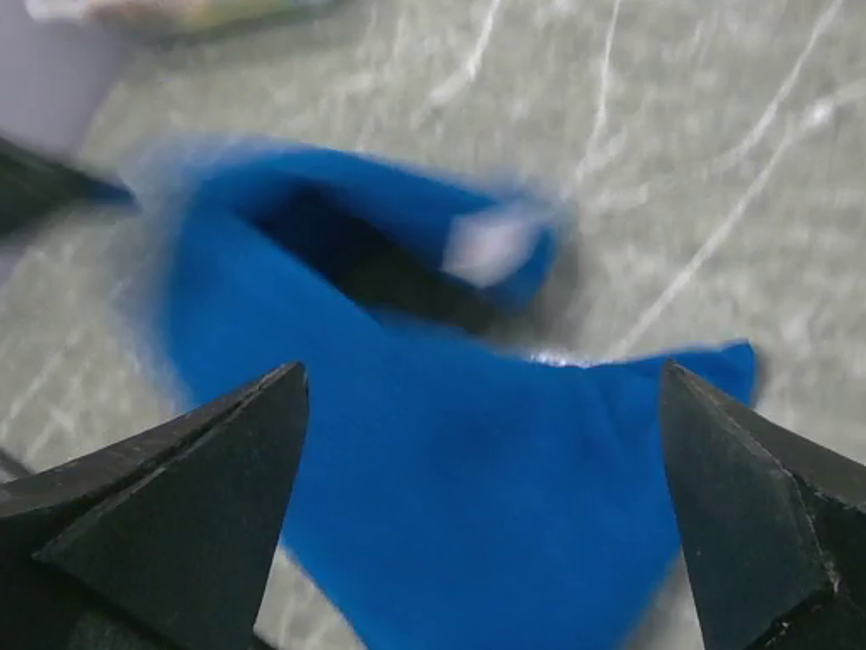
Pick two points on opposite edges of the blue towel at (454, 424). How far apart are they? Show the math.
Physical size ≈ 32.2 cm
Edge pixels: (245, 154), (624, 642)
Size in the image = √((624 - 245)² + (642 - 154)²) = 618 px
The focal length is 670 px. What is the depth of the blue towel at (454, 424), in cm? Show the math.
Depth = focal length · physical size / size in the image = 670 · 32.2 / 618 = 34.9 cm
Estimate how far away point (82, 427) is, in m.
0.582
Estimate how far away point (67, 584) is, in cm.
6.8
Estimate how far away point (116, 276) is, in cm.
63.4
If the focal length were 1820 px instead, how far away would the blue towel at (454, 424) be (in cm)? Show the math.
Depth = focal length · physical size / size in the image = 1820 · 32.2 / 618 = 94.8 cm
